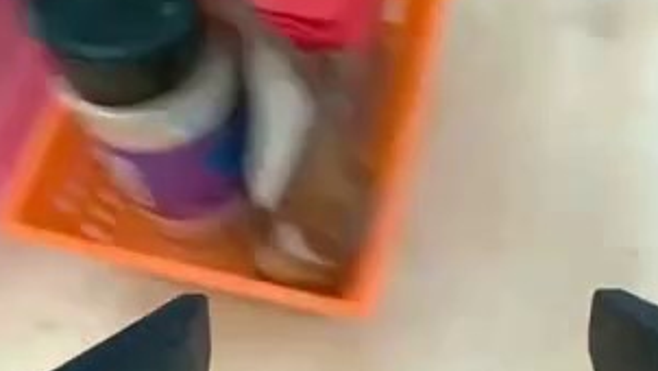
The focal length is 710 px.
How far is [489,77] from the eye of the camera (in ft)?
0.958

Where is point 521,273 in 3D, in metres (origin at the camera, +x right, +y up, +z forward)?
(0.069, -0.032, 0.251)

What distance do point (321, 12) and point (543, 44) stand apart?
0.441 feet

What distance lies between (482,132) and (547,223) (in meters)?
0.045

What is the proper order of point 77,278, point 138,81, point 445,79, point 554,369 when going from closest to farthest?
1. point 138,81
2. point 554,369
3. point 77,278
4. point 445,79

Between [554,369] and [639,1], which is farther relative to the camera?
[639,1]

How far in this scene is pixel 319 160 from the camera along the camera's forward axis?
0.626 feet

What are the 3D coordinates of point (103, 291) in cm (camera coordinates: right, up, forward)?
(-8.2, -3.8, 25.5)

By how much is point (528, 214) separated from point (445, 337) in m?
0.057

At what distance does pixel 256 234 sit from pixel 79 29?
3.17 inches

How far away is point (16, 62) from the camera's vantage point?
0.987 feet

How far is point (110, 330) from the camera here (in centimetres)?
24.8

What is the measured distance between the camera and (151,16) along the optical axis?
0.167 meters

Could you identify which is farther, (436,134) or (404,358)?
(436,134)

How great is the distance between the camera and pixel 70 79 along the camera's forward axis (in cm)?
17.3

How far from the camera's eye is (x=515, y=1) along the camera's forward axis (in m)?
0.310

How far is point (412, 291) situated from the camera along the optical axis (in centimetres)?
25.1

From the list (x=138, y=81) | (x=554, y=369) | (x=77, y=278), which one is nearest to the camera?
(x=138, y=81)

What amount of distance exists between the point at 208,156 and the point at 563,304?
0.438ft

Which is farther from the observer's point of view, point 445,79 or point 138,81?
point 445,79

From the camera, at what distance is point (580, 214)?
0.262 m

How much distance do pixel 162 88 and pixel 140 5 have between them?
0.021 meters

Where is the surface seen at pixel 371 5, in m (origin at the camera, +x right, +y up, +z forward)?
(0.013, 0.056, 0.221)
